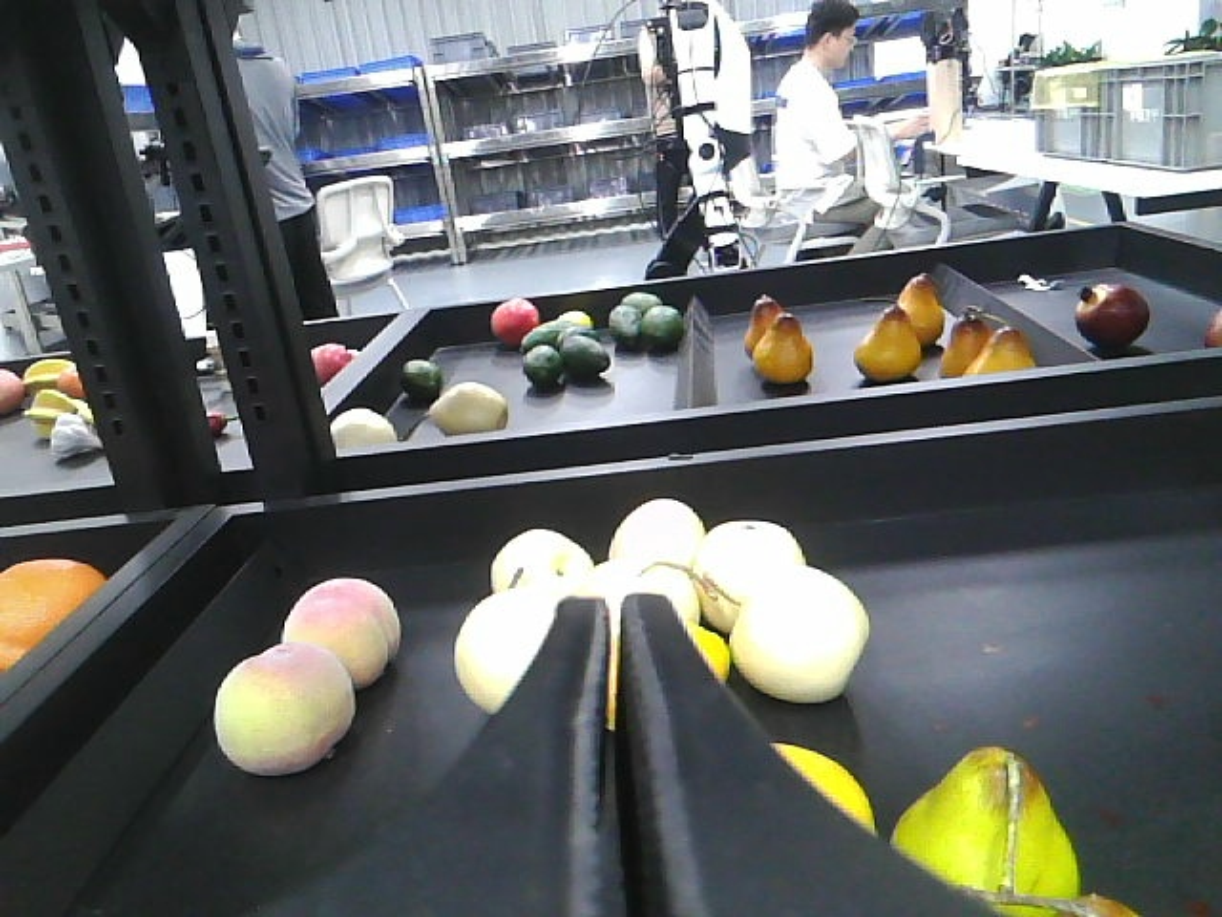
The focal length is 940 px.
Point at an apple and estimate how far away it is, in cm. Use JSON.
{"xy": [1114, 314], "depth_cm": 109.9}
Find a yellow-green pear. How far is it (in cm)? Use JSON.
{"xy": [986, 831], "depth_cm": 38.4}
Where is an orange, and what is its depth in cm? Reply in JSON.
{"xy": [44, 591], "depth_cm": 70.7}
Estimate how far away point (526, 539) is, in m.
0.70
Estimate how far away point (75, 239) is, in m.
0.79
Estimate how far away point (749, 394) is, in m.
1.16
